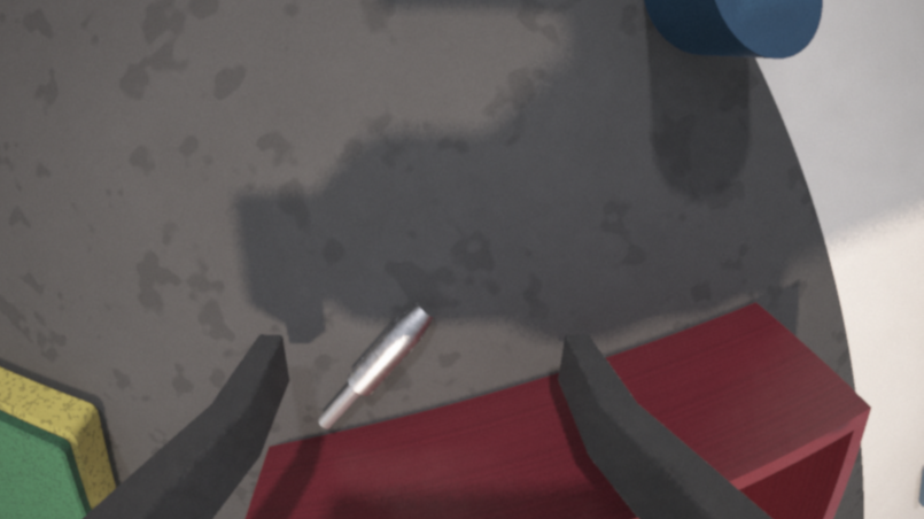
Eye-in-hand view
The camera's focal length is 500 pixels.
Compute the x-y correction (gripper frame, no approach) needed to point the gripper at the sponge.
(a) left 12 centimeters; up 3 centimeters
(b) right 12 centimeters; up 3 centimeters
(c) left 12 centimeters; down 3 centimeters
(d) right 12 centimeters; down 3 centimeters
c
With 2.5 centimeters more along my pointing direction, would I still be short of the surface at [106, 184]?
(a) No
(b) Yes
a
Follow the gripper's pointing line: does it get within 3 centimeters of the surface at [249, 162]?
(a) Yes
(b) No
b
L/R offset to the plug from the tips? A rough figure will do.
left 1 centimeter
For the next grasp on the surface at [106, 184], shift left or shift right?
(a) right
(b) left
b
What is the surface at [397, 47]'s position relative to the fingertips, in the tool frame?
(a) left 0 centimeters; up 7 centimeters; forward 1 centimeter
(b) left 0 centimeters; down 7 centimeters; forward 1 centimeter
a
In the gripper frame, what's the up/down move from the current aim to the surface at [106, 184]?
(a) down 4 centimeters
(b) up 4 centimeters
b
